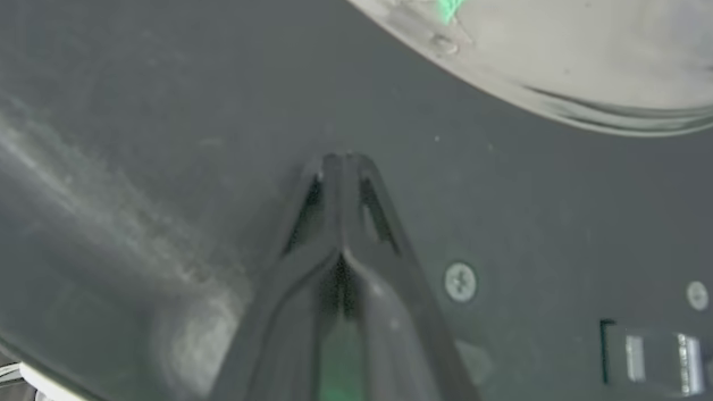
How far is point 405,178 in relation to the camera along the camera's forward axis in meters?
0.128

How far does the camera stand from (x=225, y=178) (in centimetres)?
11.1

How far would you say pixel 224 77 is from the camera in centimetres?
11.5

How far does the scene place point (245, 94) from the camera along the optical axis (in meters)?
0.116

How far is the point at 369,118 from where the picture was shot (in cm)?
12.7

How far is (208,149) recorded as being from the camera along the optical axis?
0.110 metres
